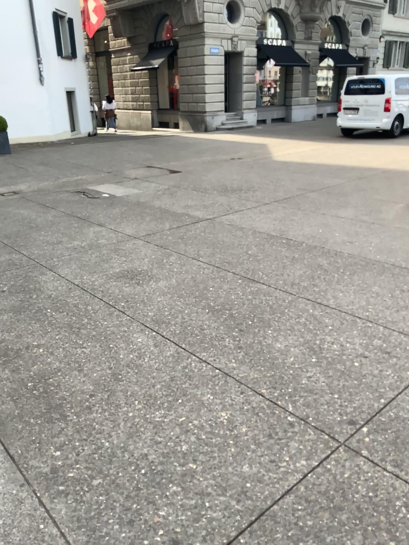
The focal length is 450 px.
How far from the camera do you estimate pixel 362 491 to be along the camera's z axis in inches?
68.4

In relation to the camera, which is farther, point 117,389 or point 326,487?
point 117,389

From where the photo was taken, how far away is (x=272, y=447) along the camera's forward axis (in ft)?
6.46

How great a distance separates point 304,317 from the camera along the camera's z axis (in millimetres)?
3080

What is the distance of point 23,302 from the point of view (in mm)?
3465

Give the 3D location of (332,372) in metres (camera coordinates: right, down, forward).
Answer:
(0.71, 0.58, 2.47)

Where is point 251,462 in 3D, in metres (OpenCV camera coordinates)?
(0.20, 0.82, 1.90)

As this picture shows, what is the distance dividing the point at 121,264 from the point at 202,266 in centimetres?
75

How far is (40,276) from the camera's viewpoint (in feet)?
12.9

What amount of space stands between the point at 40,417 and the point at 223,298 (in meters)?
1.61

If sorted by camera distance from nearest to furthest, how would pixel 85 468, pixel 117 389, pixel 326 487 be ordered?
pixel 326 487
pixel 85 468
pixel 117 389

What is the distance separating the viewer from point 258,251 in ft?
14.3

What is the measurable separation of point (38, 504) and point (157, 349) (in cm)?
116

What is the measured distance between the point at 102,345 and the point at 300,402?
127 cm

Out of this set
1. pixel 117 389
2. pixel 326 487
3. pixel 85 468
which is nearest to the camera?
pixel 326 487

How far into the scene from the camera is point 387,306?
3.16 m

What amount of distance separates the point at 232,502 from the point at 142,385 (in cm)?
87

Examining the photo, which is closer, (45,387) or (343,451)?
(343,451)

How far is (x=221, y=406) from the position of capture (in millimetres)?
2236

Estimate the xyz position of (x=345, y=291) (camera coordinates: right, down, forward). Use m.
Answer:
(1.08, 0.19, 3.43)

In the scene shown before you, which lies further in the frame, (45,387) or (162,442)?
(45,387)

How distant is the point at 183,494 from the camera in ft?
5.78

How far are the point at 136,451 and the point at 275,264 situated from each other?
240 centimetres
